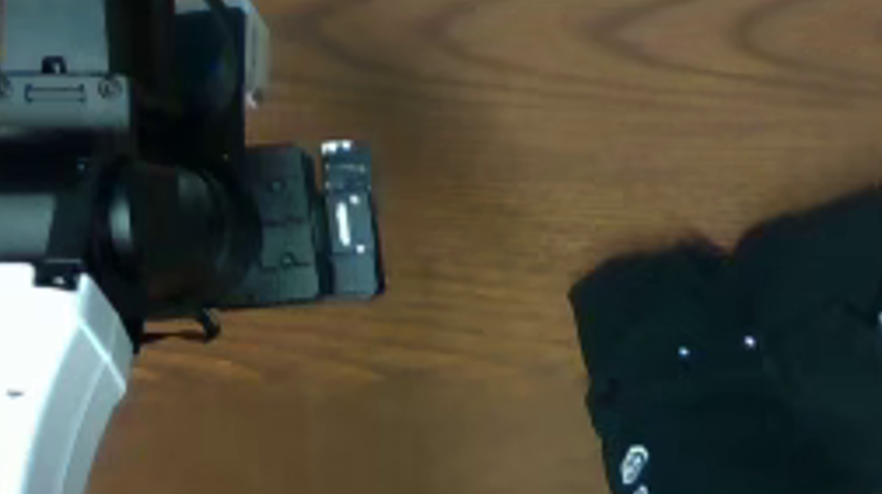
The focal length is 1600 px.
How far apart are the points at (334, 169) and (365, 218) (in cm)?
2.7
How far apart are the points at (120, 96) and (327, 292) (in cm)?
15.8
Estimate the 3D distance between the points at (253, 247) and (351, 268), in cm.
4.3
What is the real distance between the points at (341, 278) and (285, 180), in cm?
4.8
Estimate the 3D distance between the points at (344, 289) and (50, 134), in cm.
19.3
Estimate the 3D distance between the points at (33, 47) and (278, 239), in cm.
14.4
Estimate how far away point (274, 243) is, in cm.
67.3
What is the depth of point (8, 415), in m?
0.462
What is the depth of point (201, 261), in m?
0.623
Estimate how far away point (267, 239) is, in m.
0.673
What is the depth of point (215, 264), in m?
0.638
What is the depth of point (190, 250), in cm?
60.9
